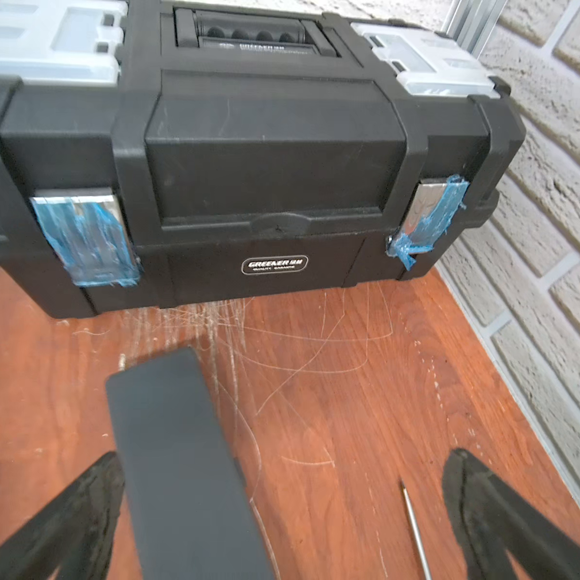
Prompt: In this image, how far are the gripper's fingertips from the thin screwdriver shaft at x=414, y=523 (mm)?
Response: I'd put it at 210 millimetres.

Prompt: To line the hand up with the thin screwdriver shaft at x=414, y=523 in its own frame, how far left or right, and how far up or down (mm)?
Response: Move the gripper 94 millimetres to the right and 169 millimetres down.

